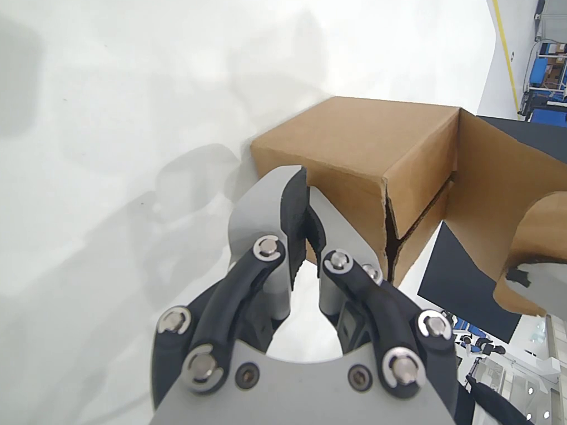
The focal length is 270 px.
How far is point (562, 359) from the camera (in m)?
4.469
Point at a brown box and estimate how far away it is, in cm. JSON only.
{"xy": [399, 168], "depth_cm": 10.7}
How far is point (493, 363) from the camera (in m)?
4.740
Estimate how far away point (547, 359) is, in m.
4.526
